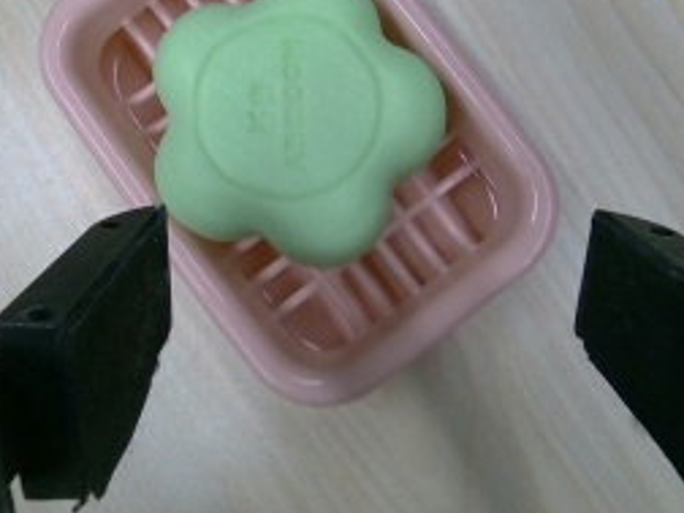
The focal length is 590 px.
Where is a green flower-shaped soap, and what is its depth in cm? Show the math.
Pixel: (297, 118)
Edge pixels: (166, 118), (446, 118)
Size in pixels = 446 - 166 = 280 px
True size ≈ 5.9 cm
Depth = focal length * true size / size in pixels = 590 * 5.9 / 280 = 12.4 cm
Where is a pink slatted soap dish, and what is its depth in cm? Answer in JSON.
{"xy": [503, 177], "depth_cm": 14.1}
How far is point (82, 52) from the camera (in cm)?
14.6
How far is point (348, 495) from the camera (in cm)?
16.6
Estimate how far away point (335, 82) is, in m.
0.120
